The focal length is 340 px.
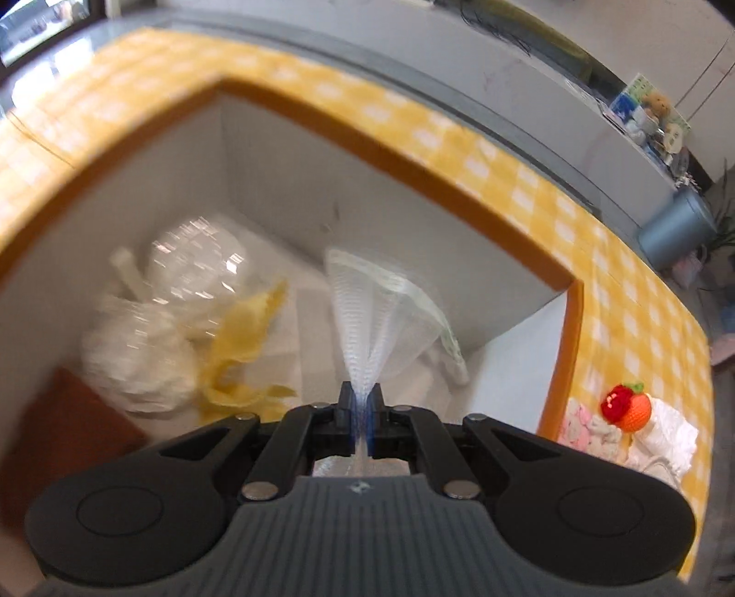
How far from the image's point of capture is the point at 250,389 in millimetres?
187

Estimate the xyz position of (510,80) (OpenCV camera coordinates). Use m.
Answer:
(0.616, -0.958, 1.110)

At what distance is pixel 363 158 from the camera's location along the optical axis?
146 mm

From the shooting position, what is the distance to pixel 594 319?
29.3 centimetres

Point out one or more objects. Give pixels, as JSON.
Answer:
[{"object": "yellow cloth", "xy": [244, 340]}, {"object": "white cloth", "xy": [666, 441]}]

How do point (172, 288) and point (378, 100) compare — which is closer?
point (172, 288)

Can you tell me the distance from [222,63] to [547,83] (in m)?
1.323

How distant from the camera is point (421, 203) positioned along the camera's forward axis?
150mm

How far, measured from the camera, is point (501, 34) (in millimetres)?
1111

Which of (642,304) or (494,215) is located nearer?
(494,215)

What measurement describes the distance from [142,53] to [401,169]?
0.499 metres

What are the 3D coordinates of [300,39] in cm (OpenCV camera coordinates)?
(-28.7, -123.5, 120.4)

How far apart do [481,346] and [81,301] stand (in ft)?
0.763

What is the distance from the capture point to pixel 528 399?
0.419ft

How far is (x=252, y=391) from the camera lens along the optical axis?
18.7cm

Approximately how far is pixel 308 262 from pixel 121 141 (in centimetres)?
14.5

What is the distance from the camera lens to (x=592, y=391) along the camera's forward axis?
257 millimetres

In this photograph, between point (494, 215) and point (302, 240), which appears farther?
point (302, 240)
